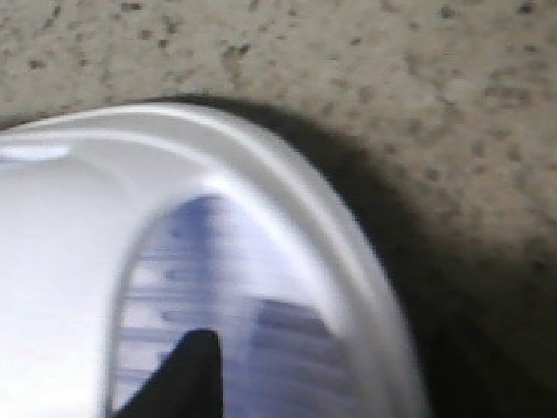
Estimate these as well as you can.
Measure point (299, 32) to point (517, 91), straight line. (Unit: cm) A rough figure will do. 5
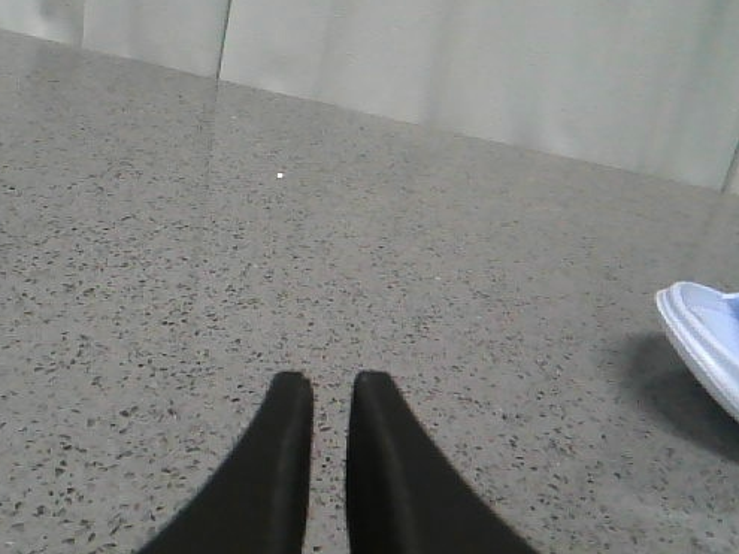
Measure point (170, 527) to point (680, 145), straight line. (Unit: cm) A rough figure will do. 64
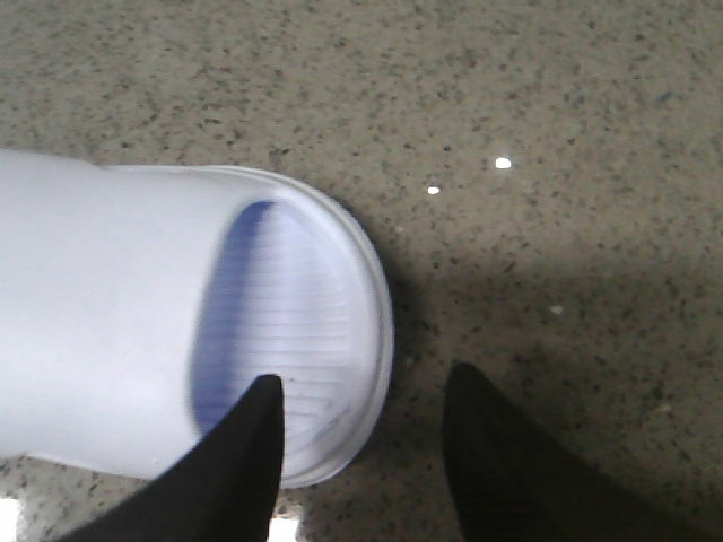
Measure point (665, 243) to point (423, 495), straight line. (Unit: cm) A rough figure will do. 10
